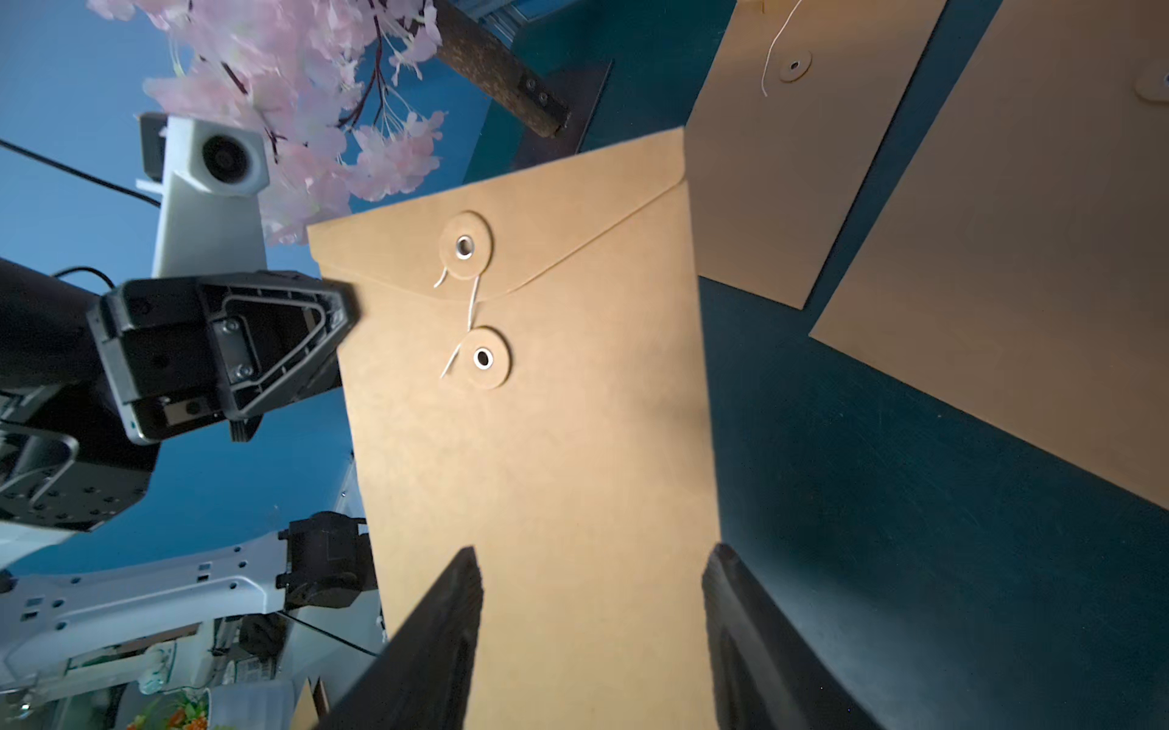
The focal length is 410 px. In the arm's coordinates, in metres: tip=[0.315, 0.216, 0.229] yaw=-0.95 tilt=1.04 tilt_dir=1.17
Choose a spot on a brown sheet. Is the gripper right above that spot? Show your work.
Brown sheet: at (1000, 297)
Going straight down, the gripper lands at: (827, 535)
Offset right in the image ≈ 0.105 m
Offset up in the image ≈ 0.114 m
Image right, in the arm's axes = (cos(yaw), sin(yaw)) = (cos(-0.95), sin(-0.95)) = (0.582, -0.813)
Image up, in the arm's axes = (-sin(yaw), cos(yaw)) = (0.813, 0.582)
Move = offset right × image right + offset up × image up = 0.105 × (0.582, -0.813) + 0.114 × (0.813, 0.582) = (0.154, -0.019) m
Target = tip + move = (0.315, 0.216) + (0.154, -0.019) = (0.469, 0.197) m
Length of the move = √(0.154² + (-0.019)²) = 0.155 m
Lined up (within 0.02 m)? 0.155 ≥ 0.02, so no
